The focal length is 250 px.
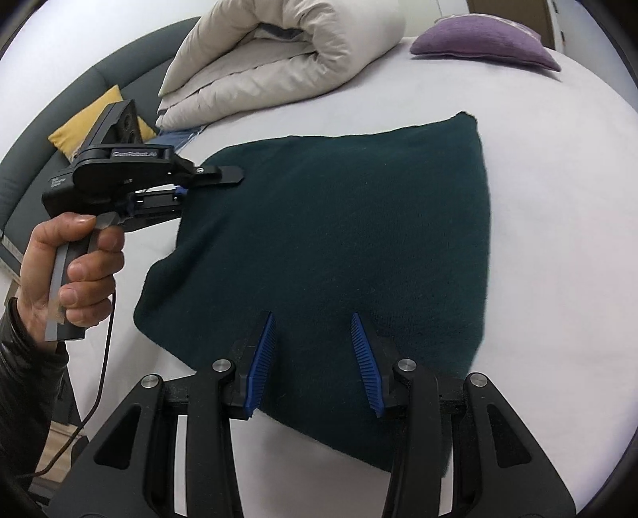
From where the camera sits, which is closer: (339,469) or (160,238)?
(339,469)

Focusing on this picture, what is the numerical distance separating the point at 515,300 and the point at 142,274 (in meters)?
0.399

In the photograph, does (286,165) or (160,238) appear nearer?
(286,165)

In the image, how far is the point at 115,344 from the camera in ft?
0.730

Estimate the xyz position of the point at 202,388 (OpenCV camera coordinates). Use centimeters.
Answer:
(-3.8, 4.3, 6.7)

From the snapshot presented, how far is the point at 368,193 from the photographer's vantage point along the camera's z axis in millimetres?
170

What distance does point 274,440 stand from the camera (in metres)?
0.117

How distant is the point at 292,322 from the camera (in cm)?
15.7

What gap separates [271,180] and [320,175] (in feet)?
0.169

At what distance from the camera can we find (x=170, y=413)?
0.207 feet

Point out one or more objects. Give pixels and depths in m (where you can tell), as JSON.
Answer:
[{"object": "purple cushion", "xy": [483, 40]}, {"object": "yellow cushion", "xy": [84, 120]}, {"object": "rolled beige duvet", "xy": [279, 60]}, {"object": "dark green knitted garment", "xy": [359, 223], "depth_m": 0.165}, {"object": "white bed", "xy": [558, 199]}]

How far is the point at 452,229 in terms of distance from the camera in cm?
14.4

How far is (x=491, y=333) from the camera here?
0.109 meters

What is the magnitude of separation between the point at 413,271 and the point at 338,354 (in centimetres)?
6.8

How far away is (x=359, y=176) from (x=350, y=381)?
143 millimetres

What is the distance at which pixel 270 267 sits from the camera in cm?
18.1

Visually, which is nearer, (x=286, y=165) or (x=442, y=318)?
(x=442, y=318)

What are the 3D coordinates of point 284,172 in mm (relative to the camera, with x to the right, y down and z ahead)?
(-30, -81, 217)
